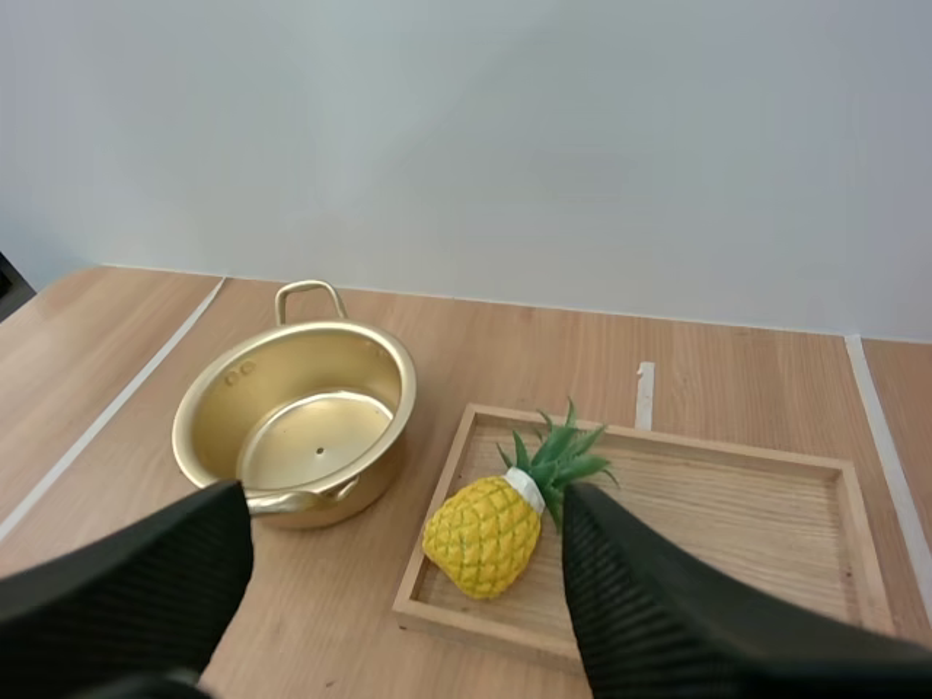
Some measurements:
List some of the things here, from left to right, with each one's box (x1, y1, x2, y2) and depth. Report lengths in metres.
1. gold metal pot: [172, 281, 416, 527]; 0.462 m
2. wooden tray: [393, 405, 893, 671]; 0.351 m
3. yellow toy pineapple: [422, 400, 613, 599]; 0.310 m

